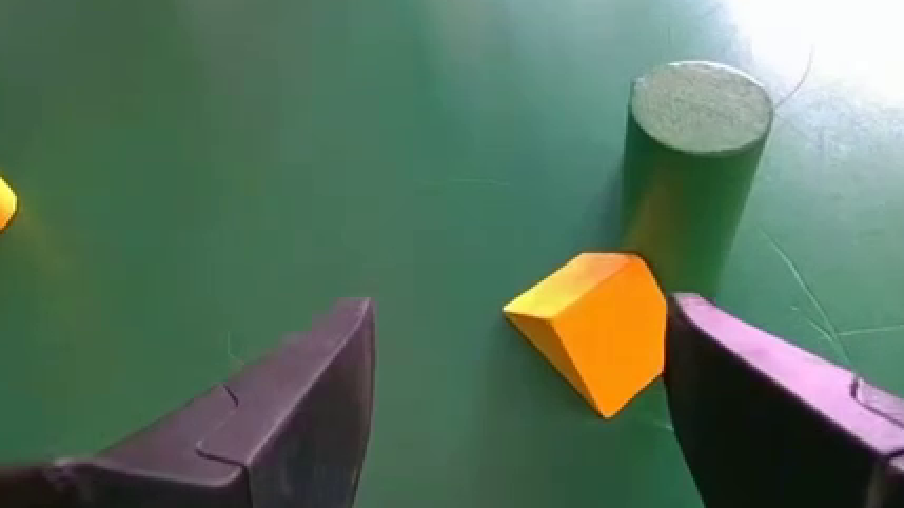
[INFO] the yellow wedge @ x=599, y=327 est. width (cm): 3
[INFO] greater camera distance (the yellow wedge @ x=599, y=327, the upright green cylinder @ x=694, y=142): yellow wedge
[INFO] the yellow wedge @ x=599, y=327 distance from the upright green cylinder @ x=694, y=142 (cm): 5
